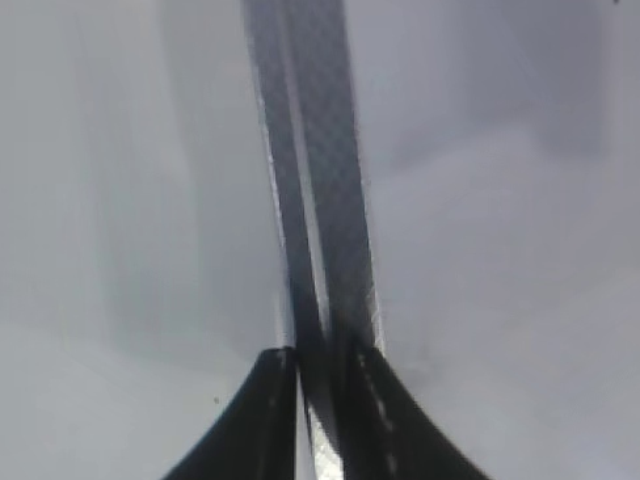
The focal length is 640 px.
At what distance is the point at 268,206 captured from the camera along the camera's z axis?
12.7 centimetres

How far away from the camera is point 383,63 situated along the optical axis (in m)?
0.12

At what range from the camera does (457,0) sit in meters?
0.12

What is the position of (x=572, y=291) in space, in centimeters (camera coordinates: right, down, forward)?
(5.0, 1.0, 12.9)

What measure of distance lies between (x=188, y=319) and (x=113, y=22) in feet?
0.20

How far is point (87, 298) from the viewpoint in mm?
131

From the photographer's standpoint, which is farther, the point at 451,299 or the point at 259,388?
the point at 451,299

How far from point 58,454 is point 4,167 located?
0.06 m

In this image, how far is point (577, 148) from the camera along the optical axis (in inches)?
4.82

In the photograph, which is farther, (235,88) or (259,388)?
(235,88)

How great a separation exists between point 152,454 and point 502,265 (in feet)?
0.27

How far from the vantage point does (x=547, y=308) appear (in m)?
0.13

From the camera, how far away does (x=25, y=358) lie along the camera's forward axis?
133mm

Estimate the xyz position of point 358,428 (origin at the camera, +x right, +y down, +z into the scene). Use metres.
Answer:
(0.006, 0.028, 0.097)

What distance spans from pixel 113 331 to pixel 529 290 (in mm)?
84

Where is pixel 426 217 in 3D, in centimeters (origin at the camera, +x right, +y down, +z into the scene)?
(2.1, -0.4, 12.4)

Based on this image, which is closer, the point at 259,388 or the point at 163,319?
the point at 259,388

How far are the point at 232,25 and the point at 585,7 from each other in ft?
0.21

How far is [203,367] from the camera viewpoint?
136 mm

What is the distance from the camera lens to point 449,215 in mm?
124

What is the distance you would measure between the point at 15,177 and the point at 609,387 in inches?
4.94
